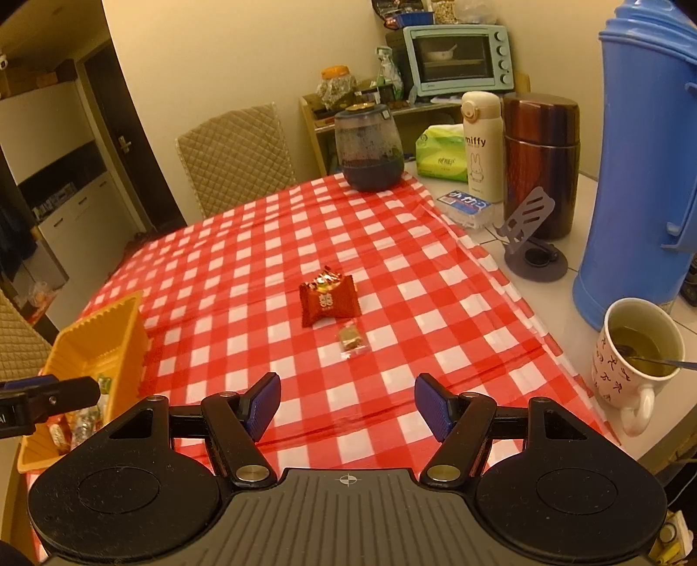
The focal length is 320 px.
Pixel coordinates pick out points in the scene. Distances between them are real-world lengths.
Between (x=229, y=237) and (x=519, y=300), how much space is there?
1.705 feet

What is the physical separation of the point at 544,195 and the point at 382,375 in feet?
0.918

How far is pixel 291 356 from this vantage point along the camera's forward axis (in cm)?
35.3

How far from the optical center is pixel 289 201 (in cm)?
68.1

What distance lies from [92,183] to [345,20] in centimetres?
256.8

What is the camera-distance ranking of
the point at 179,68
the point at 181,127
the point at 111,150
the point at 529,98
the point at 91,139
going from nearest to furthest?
the point at 529,98, the point at 179,68, the point at 181,127, the point at 91,139, the point at 111,150

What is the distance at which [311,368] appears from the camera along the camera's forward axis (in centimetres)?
33.5

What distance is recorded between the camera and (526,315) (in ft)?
1.032

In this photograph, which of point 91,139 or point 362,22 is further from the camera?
point 91,139

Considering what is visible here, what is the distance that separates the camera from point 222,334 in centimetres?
40.6

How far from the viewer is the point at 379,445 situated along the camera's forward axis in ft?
0.838

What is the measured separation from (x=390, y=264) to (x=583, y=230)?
31.8 centimetres

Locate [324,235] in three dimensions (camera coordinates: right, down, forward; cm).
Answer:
(-3.7, -10.8, 53.1)

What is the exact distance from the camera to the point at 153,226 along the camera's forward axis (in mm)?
3026

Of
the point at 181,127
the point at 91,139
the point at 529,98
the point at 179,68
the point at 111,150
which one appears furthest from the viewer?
the point at 111,150

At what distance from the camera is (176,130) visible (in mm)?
1220

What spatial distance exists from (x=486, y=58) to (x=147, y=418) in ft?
4.848

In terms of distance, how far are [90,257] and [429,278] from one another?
2.809 metres

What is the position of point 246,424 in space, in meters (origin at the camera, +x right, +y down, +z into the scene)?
(-0.029, 0.036, 0.086)

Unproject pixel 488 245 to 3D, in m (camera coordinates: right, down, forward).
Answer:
(0.199, -0.077, 0.423)

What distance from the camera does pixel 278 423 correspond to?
29.3 cm

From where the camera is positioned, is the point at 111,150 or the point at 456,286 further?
the point at 111,150

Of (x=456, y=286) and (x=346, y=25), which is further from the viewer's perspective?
(x=346, y=25)
